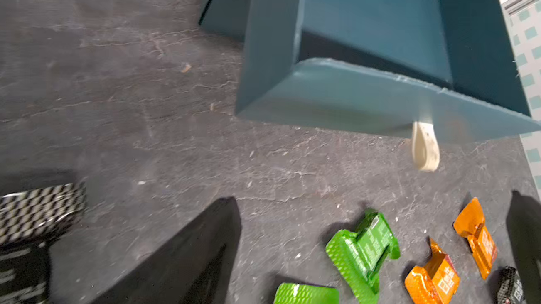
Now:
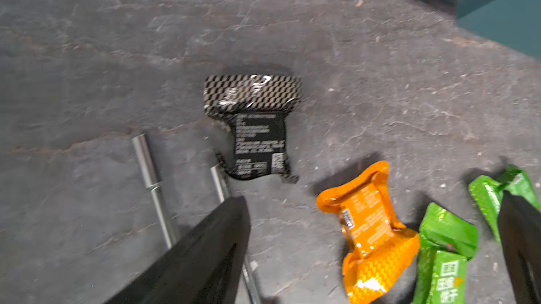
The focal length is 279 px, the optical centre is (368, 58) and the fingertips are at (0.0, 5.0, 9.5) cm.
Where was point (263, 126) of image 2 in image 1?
[2, 274]
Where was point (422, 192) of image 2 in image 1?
[273, 273]
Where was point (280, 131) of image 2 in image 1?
[38, 269]
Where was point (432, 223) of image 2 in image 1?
out of view
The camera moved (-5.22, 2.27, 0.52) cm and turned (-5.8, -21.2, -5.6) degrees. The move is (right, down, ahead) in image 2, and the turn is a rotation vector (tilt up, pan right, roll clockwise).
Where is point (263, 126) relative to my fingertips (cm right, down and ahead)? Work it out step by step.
Match in image 1: (2, 274)
Lens distortion: small
Corrected for the turn = (2, 274) rotated by (5.8, 21.2, 5.6) degrees = (197, 159)
Shift in x = 197 - 263 = -66 px
Pixels from centre = 197 - 368 = -171 px
Depth = (focal length · move right - pixels from centre · move ahead) / shift = (279 · (-5.22) - (-171) · 0.52) / (-66) = (-1456.38 - (-88.92)) / (-66) = -1367.46 / (-66) = 20.7 cm
Right of the camera ≈ -7.9 cm
Down from the camera ≈ 4.8 cm
From the fingertips = (right, down, depth) - fingertips = (-7.9, 4.8, 20.7) - (0.0, 5.0, 9.5) = (-7.9, -0.2, 11.2) cm
Is that point where the fingertips would close? no
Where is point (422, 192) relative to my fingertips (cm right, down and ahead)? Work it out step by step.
Match in image 1: (273, 273)
Lens distortion: small
Corrected for the turn = (273, 273) rotated by (5.8, 21.2, 5.6) degrees = (366, 216)
Shift in x = 366 - 422 = -56 px
Pixels from centre = 366 - 368 = -2 px
Depth = (focal length · move right - pixels from centre · move ahead) / shift = (279 · (-5.22) - (-2) · 0.52) / (-56) = (-1456.38 - (-1.04)) / (-56) = -1455.34 / (-56) = 26.0 cm
Right of the camera ≈ 5.0 cm
Down from the camera ≈ 11.8 cm
From the fingertips = (right, down, depth) - fingertips = (5.0, 11.8, 26.0) - (0.0, 5.0, 9.5) = (5.0, 6.8, 16.5) cm
Is that point where the fingertips would close? no
